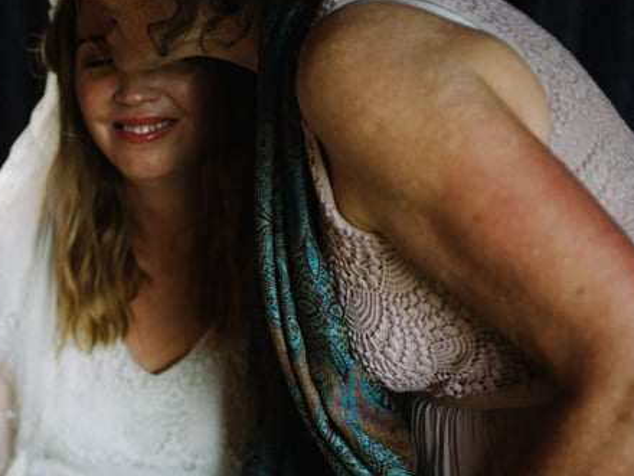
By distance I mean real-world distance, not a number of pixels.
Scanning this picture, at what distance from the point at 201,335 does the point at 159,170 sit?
0.88 ft

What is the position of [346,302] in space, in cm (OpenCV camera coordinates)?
(3, 6, 94)

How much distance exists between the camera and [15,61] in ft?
6.33

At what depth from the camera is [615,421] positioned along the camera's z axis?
2.51 feet

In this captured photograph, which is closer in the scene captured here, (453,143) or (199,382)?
(453,143)

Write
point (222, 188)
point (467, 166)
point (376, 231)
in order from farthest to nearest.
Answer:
point (222, 188) → point (376, 231) → point (467, 166)

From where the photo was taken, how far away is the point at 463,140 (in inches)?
29.3

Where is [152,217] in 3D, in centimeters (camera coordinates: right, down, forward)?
(-24, -3, 144)

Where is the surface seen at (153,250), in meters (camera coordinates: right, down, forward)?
(-0.24, 0.02, 1.46)

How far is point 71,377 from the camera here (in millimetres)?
1397

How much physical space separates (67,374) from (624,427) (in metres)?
0.86

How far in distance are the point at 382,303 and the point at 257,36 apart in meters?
0.32

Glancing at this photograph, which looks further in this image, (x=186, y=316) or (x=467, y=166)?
(x=186, y=316)

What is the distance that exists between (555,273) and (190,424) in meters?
0.78

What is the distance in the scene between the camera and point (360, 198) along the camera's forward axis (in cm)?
84

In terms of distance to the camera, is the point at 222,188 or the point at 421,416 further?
the point at 222,188

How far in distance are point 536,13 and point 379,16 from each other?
27.0 inches

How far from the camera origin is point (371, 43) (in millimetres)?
789

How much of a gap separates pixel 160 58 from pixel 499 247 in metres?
0.47

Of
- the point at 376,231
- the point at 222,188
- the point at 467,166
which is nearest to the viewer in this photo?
the point at 467,166

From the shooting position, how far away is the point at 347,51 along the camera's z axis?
79 cm

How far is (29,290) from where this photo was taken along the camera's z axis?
141cm

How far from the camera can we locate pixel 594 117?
2.94 ft
